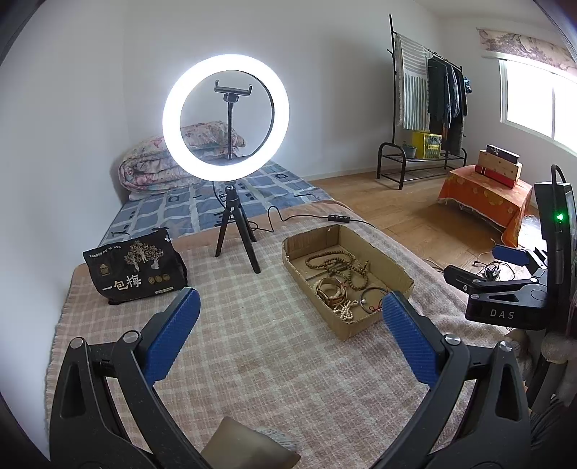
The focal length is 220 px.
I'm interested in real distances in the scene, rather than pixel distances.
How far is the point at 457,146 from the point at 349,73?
1.46 meters

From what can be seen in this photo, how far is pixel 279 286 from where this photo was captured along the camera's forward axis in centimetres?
46.0

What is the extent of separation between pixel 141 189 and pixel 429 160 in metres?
2.50

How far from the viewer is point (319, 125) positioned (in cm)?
181.8

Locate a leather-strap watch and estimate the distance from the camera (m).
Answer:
(330, 290), 0.437 m

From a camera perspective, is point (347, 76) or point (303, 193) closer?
point (303, 193)

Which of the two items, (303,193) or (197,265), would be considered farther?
(303,193)

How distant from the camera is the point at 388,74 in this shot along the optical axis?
1777 millimetres

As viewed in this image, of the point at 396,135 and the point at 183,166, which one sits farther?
the point at 396,135

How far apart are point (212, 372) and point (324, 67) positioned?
2.12 m

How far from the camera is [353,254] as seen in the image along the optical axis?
52.2cm

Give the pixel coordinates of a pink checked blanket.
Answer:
(252,346)

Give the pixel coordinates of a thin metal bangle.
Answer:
[371,298]

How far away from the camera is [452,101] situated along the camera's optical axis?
152.1 cm

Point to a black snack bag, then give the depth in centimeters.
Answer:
(135,269), 40.3 centimeters

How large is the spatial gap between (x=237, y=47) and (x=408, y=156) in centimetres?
178.0

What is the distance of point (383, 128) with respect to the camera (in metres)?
2.07

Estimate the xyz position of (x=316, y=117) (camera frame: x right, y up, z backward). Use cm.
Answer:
(24.3, 96.7, -177.0)

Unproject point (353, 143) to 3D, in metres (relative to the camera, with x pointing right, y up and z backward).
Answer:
(0.641, 0.829, -2.028)

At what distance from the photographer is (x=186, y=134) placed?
103.1 cm

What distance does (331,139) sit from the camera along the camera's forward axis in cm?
192.7

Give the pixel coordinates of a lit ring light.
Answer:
(225, 115)

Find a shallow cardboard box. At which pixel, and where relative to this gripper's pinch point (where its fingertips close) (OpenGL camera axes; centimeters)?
(400, 271), offset (21.9, -5.0, -26.0)
